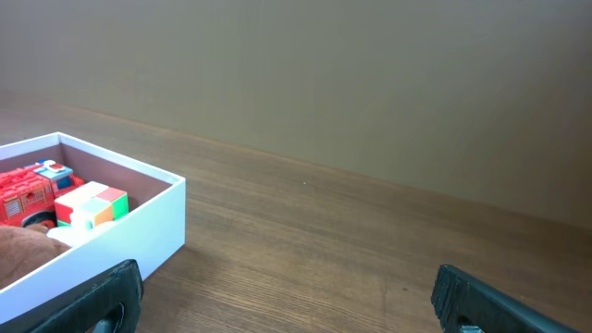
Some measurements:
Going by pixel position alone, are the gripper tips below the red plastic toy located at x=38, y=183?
yes

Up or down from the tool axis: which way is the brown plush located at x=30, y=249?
down

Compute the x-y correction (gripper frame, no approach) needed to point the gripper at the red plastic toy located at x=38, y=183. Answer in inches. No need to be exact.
left 10 in; down 3 in

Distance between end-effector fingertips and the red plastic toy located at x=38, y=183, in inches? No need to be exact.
13 in

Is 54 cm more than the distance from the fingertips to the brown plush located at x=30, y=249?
yes

